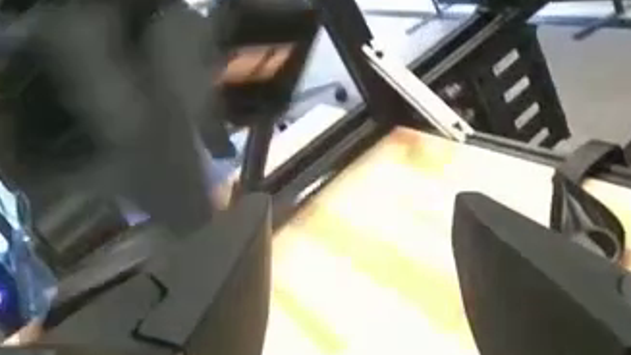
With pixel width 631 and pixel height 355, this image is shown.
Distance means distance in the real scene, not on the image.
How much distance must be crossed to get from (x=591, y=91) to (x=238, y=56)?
6.769 ft

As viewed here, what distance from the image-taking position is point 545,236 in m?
0.088

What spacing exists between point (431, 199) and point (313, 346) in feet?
0.589

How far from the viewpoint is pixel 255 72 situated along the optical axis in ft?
0.829

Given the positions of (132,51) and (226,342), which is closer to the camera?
(226,342)

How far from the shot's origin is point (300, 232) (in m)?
0.666

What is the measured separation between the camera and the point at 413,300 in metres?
0.511

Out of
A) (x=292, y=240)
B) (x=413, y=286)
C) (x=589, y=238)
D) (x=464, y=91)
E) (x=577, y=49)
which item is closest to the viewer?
(x=589, y=238)

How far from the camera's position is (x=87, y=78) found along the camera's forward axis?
173 millimetres

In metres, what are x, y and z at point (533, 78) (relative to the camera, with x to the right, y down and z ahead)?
(0.286, -0.131, 0.813)

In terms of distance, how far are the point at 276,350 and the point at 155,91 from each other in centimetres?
39.3

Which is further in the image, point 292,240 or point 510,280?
point 292,240

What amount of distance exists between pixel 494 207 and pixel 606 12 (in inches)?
104.00

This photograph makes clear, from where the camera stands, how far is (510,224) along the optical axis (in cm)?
9.2

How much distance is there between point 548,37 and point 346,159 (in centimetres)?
207.0

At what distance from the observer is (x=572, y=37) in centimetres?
241.9

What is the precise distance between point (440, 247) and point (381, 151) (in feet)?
0.663

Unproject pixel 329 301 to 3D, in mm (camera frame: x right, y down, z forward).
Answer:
(11, 107, 558)

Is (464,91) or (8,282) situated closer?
(464,91)

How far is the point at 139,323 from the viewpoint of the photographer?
0.210 feet

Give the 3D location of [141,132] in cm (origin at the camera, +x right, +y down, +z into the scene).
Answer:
(-4.8, -1.3, 17.3)

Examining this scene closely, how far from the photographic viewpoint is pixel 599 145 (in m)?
0.534

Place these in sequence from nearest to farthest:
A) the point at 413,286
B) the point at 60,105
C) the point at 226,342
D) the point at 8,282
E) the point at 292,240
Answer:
the point at 226,342 → the point at 60,105 → the point at 413,286 → the point at 292,240 → the point at 8,282
